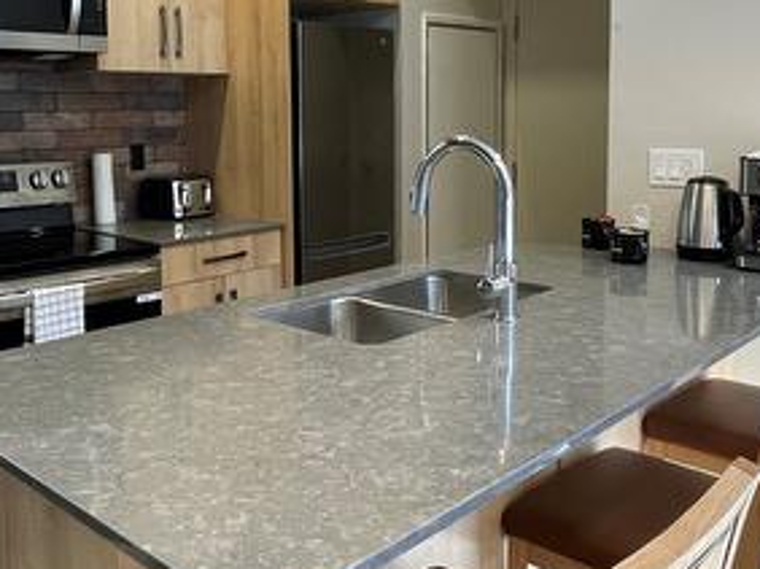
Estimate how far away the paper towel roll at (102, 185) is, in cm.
333.8
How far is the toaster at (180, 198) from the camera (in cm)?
348.4
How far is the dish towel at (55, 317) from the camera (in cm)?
256.4
